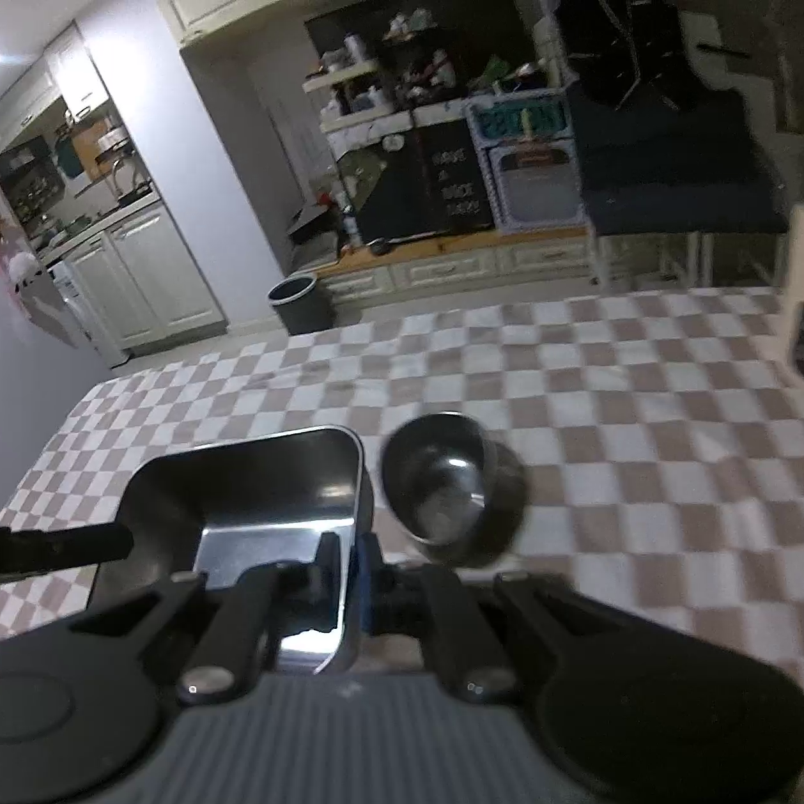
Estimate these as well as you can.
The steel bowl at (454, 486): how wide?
About 11.3 centimeters across.
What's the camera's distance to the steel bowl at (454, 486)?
35.3 centimeters from the camera.
